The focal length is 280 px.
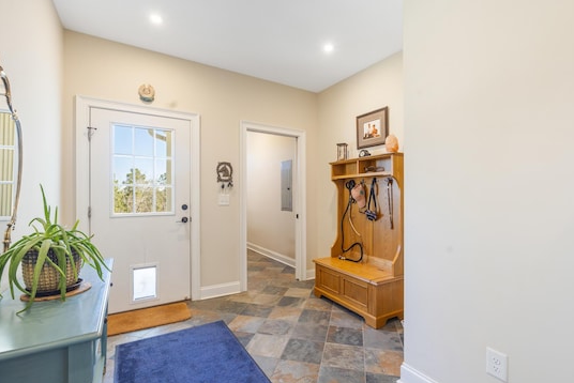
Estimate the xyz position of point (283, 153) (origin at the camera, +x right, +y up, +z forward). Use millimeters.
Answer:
(-62, 655, 4859)

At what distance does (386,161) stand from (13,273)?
2833mm

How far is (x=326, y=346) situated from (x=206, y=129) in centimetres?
245

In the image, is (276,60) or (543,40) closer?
(543,40)

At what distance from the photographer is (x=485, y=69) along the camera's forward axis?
1.35 m

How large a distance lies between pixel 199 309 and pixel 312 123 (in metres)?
2.71

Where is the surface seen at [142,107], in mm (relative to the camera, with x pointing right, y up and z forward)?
(-1442, 842, 2844)

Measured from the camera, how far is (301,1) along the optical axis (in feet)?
7.08

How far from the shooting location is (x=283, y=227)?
15.9 ft

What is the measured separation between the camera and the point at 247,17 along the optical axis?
2.35 metres

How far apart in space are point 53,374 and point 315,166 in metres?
3.39

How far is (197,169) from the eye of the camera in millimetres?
3087

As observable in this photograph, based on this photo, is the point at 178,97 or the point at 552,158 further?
the point at 178,97

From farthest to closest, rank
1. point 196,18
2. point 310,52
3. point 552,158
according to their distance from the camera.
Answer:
point 310,52 → point 196,18 → point 552,158

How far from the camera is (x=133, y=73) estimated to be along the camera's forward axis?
2.81 meters

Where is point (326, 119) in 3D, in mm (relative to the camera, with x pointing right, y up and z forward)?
(535, 985, 3845)

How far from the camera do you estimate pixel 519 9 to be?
4.04 ft

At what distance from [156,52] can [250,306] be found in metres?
2.79

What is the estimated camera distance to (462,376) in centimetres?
143

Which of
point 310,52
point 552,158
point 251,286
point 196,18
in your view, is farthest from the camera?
point 251,286

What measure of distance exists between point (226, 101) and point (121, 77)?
1053mm

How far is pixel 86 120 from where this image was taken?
2.61 meters

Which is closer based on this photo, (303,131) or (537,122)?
(537,122)
